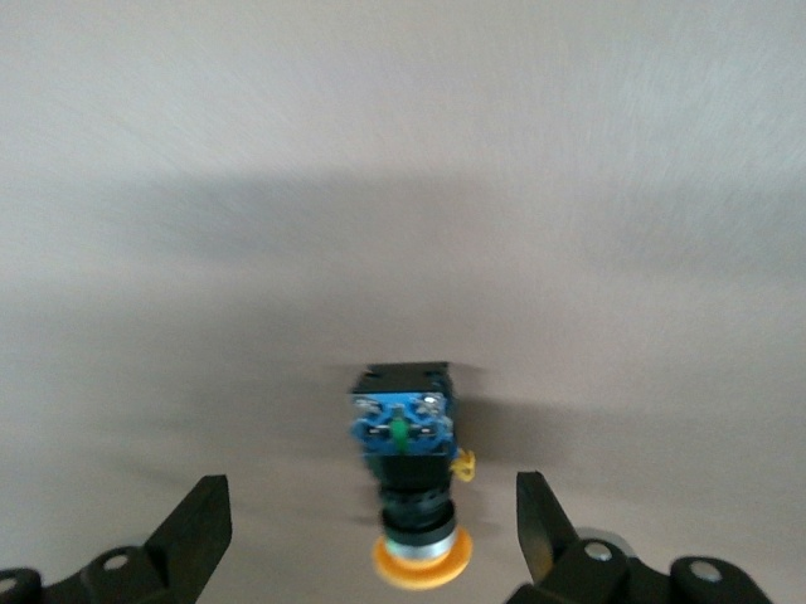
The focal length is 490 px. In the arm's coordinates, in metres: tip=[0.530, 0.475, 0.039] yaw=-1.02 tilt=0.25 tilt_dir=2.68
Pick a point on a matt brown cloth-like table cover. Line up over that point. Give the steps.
Matt brown cloth-like table cover: at (403, 189)
Spot straight below the gripper: (380, 466)
Gap right in the image: about 0.003 m
Gap up in the image: about 0.094 m
Image right, in the arm's axes = (cos(yaw), sin(yaw)) = (cos(-1.02), sin(-1.02)) = (0.523, -0.852)
Image up, in the arm's axes = (-sin(yaw), cos(yaw)) = (0.852, 0.523)
Move = gap right * image right + gap up * image up = 0.003 * (0.523, -0.852) + 0.094 * (0.852, 0.523) = (0.082, 0.047) m
Target = tip + move = (0.530, 0.475) + (0.082, 0.047) = (0.612, 0.522) m
Length of the move = sqrt(0.082^2 + 0.047^2) = 0.095 m
Lined up already (within 0.02 m)? 0.095 >= 0.02, so no
